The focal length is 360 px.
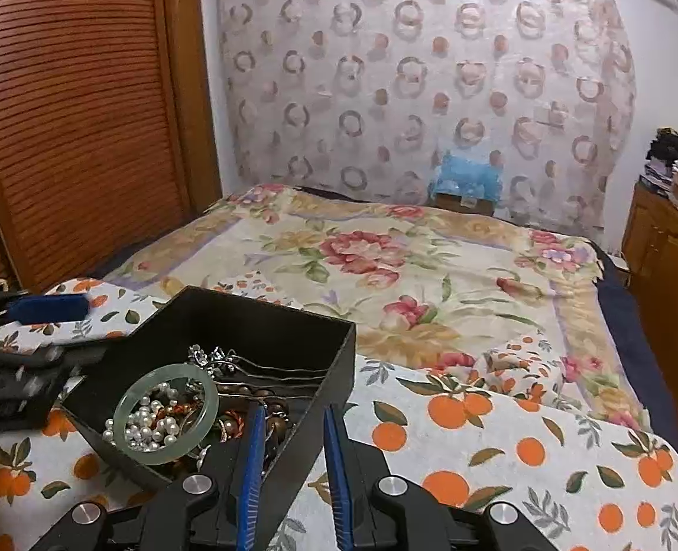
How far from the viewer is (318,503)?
16.6 cm

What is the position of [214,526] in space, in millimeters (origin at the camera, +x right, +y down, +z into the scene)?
(-25, 52, 59)

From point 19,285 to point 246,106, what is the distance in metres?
1.735

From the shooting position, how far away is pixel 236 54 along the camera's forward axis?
1.862m

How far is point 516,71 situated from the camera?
1.492 m

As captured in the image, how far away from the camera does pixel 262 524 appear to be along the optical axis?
0.129 metres

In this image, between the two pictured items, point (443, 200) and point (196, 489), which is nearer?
point (196, 489)

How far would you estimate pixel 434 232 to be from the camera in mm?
1189

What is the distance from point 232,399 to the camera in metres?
0.210

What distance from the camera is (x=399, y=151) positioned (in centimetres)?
191.6

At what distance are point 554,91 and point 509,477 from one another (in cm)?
195.4

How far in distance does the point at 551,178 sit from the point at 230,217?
159.3 centimetres

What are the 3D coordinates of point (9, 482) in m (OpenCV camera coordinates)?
(-0.228, 0.137, 0.143)

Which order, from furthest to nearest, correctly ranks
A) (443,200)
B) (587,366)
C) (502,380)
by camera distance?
(443,200) > (587,366) > (502,380)

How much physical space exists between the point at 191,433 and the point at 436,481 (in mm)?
138

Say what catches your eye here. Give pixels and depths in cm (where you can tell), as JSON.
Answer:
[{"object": "black rectangular jewelry box", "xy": [332, 365]}, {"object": "orange-print cloth", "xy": [533, 460], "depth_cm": 18.2}]

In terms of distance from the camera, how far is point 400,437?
0.667 feet
